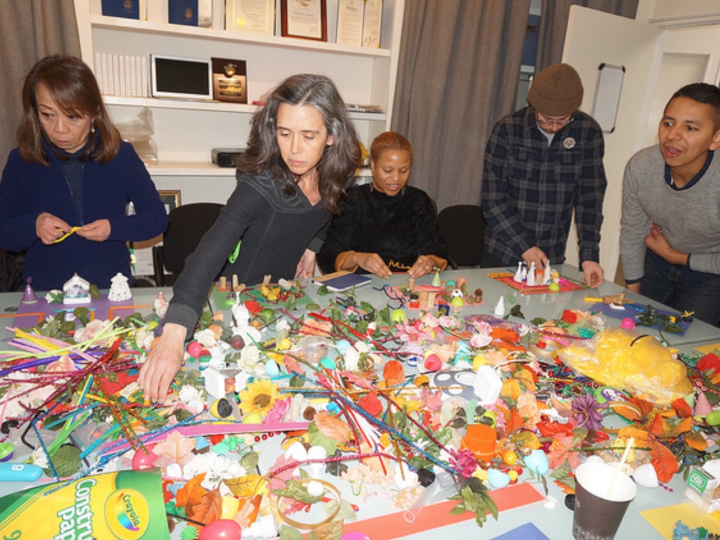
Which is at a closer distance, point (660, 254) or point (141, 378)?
point (141, 378)

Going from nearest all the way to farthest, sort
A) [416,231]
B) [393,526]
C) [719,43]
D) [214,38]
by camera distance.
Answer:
[393,526]
[416,231]
[214,38]
[719,43]

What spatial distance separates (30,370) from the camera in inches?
52.2

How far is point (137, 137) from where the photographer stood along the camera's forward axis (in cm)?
327

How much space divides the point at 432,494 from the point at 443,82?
10.9 ft

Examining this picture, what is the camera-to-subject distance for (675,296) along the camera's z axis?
238 centimetres

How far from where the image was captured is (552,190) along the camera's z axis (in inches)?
106

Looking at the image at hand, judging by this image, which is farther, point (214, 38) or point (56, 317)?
point (214, 38)

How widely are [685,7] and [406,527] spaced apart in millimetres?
4705

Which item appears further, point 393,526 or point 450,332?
point 450,332

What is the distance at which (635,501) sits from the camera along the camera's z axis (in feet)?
3.44

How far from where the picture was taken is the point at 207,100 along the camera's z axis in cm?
322

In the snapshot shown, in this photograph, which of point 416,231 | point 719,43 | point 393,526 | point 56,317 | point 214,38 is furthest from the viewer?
point 719,43

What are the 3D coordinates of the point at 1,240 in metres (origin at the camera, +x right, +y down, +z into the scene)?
(-1.39, -0.12, 2.00)

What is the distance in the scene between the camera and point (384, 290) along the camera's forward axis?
6.69 ft

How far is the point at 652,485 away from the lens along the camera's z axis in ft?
3.55

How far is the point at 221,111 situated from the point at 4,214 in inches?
67.5

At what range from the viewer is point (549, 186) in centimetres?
269

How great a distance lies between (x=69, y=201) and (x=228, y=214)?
0.99 meters

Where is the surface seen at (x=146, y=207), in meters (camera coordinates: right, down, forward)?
(-0.94, -0.28, 2.28)

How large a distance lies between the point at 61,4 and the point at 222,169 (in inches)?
47.3

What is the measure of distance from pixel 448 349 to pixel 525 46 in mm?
3587

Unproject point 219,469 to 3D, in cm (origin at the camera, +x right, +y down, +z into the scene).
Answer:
(-28, 39, 102)
